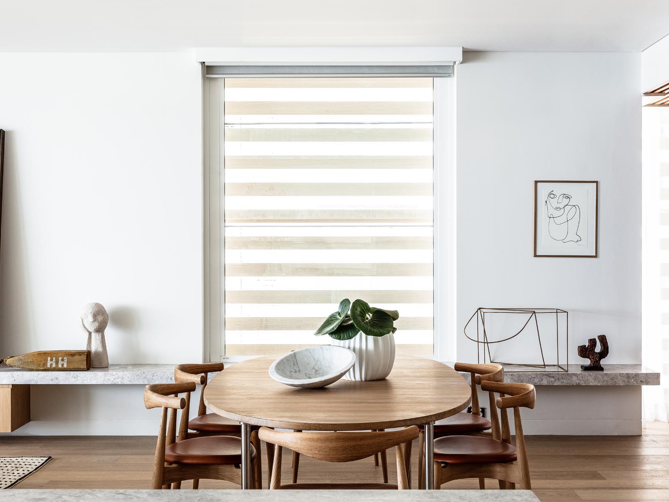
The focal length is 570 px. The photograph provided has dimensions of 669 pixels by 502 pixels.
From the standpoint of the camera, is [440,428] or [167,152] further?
[167,152]

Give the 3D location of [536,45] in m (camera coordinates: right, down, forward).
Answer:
(1.45, -1.48, 4.16)

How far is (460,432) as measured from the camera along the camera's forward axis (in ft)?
9.00

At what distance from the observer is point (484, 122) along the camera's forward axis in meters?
4.30

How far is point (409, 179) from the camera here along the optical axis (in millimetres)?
4421

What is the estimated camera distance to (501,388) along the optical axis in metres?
2.50

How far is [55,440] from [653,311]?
4.78 metres

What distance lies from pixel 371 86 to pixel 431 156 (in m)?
0.70

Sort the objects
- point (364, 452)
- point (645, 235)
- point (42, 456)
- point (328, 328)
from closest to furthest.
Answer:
point (364, 452)
point (328, 328)
point (42, 456)
point (645, 235)

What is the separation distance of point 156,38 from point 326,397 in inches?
119

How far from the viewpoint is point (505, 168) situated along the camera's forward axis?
428 centimetres

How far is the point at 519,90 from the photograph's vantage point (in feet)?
14.1

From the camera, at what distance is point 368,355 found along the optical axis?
2478mm

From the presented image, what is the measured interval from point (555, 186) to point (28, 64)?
403cm

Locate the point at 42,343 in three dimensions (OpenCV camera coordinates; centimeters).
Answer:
(-219, 69, 429)

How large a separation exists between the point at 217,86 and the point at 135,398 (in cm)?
245

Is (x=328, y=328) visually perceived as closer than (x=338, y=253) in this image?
Yes

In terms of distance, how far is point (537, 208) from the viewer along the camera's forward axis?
4.27m

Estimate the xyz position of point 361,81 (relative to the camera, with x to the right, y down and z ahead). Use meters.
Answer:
(0.21, -1.29, 4.41)

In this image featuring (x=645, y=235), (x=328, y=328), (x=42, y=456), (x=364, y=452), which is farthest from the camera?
(x=645, y=235)

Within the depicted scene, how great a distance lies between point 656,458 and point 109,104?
4.58 metres

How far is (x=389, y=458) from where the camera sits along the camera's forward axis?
12.5 ft
